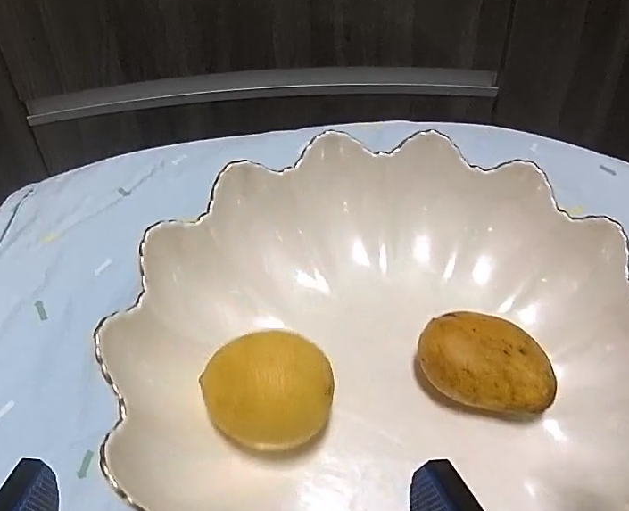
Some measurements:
Query: Looking at this photo, what's the depth of pixel (82,45)?
Result: 54.7 centimetres
Query: Between pixel (566,119) and pixel (260,348), which is further from where the shot was taken?
Result: pixel (566,119)
Query: Along the viewing direction, how far away is pixel (228,360)?
Result: 23.9 centimetres
